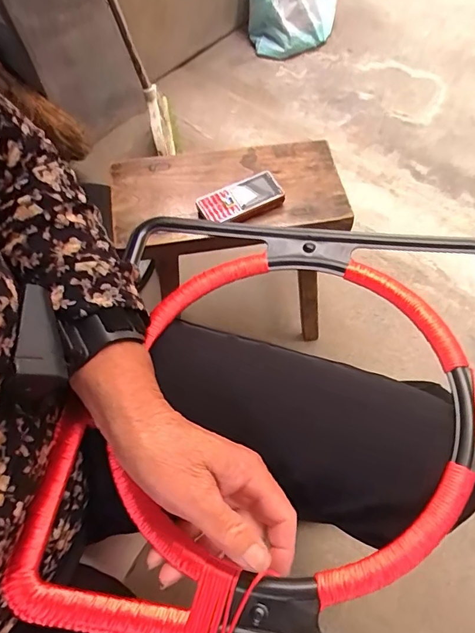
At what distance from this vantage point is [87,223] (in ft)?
1.098

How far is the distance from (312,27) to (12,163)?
1525mm

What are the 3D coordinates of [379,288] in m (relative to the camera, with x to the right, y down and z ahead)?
(0.117, -0.022, 0.353)

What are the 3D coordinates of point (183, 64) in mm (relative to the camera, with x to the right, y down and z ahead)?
(-158, -767, 1452)

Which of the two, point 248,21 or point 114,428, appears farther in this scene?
point 248,21

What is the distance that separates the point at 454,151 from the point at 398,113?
0.735 ft

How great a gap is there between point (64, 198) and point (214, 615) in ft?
0.984

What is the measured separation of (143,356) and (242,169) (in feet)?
1.704

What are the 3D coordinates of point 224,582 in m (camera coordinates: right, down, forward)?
(-0.008, 0.169, 0.258)

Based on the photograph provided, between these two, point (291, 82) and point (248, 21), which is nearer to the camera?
point (291, 82)

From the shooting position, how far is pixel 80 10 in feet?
3.469

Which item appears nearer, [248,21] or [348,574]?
[348,574]

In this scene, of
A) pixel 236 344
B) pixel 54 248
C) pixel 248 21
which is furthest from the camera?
pixel 248 21

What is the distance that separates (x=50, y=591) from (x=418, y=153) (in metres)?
1.421

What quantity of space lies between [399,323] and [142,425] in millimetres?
777

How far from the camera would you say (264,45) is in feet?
5.185

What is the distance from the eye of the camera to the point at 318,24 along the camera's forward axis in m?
1.561

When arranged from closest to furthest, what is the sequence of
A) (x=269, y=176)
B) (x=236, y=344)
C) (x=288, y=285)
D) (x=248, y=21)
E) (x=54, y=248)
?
(x=54, y=248)
(x=236, y=344)
(x=269, y=176)
(x=288, y=285)
(x=248, y=21)

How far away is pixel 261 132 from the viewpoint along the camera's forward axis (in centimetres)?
132.0

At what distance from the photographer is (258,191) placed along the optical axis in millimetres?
723

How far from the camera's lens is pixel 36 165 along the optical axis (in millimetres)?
332

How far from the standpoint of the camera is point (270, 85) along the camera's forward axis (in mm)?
1473

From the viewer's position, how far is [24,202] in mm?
320
